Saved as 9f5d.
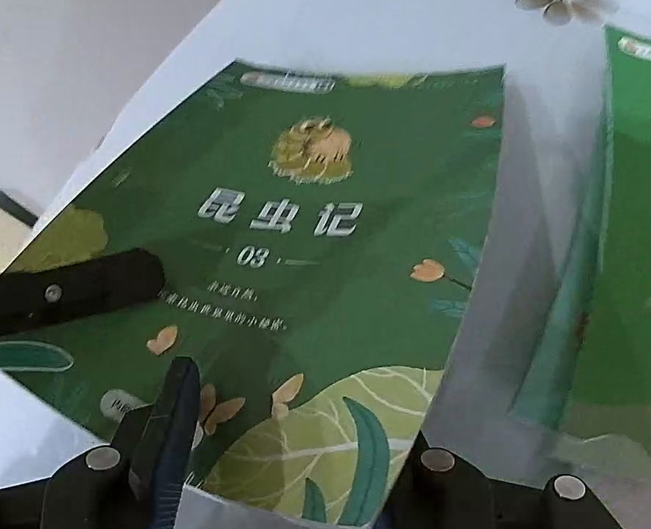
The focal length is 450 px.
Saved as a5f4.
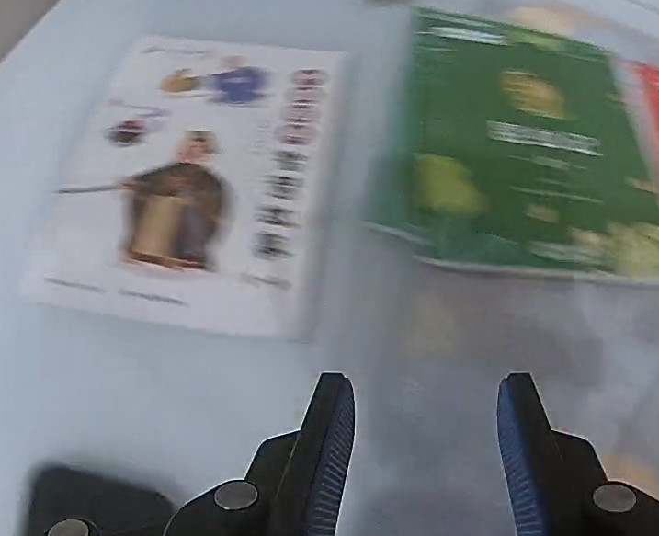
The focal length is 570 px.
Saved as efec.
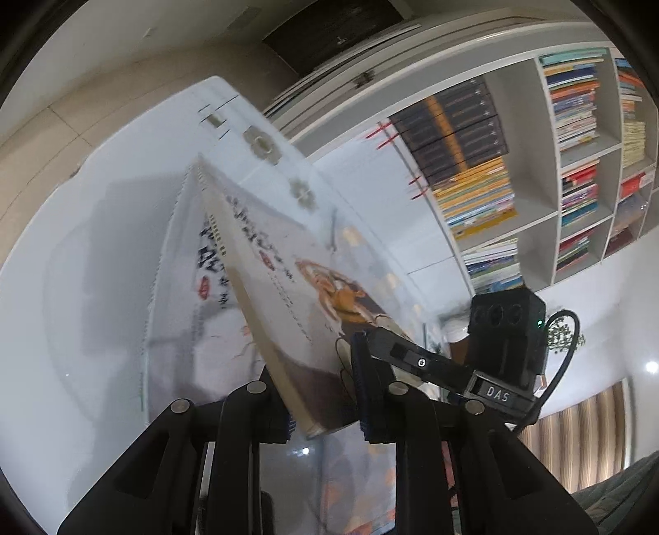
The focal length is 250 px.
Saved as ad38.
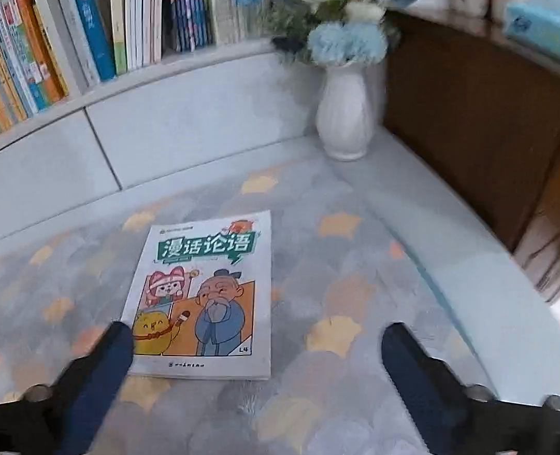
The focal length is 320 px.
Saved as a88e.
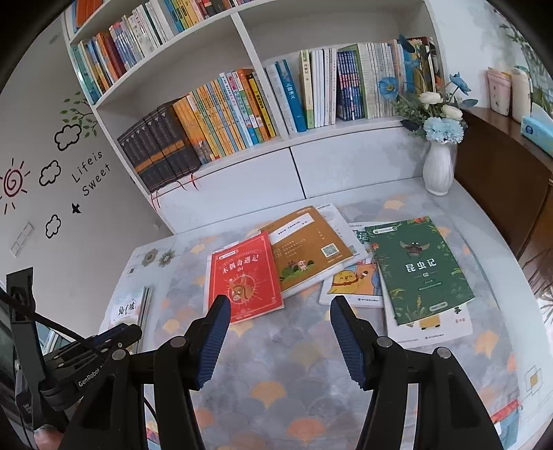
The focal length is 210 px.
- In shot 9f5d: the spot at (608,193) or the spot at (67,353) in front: the spot at (67,353)
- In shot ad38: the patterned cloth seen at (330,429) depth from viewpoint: 0.22 m
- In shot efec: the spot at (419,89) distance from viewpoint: 0.35 m
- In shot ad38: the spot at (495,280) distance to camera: 0.31 m
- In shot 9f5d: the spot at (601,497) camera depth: 0.12 m
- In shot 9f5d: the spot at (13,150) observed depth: 0.92 m
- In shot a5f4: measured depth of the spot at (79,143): 0.35 m
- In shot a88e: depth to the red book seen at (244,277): 0.46 m
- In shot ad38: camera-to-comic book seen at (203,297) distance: 0.32 m
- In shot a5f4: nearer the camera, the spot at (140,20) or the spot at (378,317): the spot at (378,317)
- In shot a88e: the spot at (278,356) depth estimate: 0.33 m
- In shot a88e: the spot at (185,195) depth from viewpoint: 0.61 m
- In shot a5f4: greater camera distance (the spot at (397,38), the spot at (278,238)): the spot at (397,38)
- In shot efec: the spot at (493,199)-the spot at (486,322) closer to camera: the spot at (486,322)
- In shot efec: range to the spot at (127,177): 0.17 m
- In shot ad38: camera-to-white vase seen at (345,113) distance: 0.44 m
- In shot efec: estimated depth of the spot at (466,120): 0.39 m
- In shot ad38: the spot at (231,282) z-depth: 0.33 m
